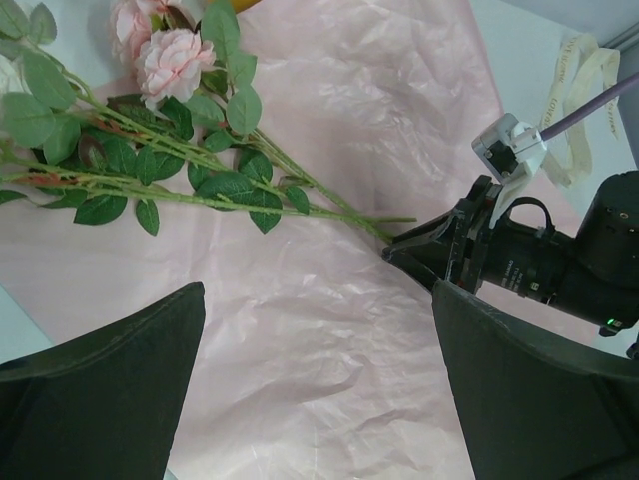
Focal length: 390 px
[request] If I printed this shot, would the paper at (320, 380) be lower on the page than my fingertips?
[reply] yes
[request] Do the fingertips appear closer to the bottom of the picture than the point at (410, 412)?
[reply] no
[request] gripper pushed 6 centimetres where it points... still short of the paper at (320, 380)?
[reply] no
